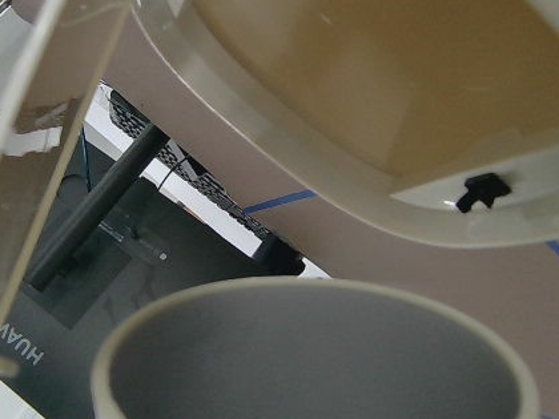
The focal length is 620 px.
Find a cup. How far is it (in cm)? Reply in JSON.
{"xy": [253, 378], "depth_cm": 15.7}
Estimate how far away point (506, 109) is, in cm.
16.6
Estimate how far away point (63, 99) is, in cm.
13.2
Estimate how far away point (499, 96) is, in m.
0.170
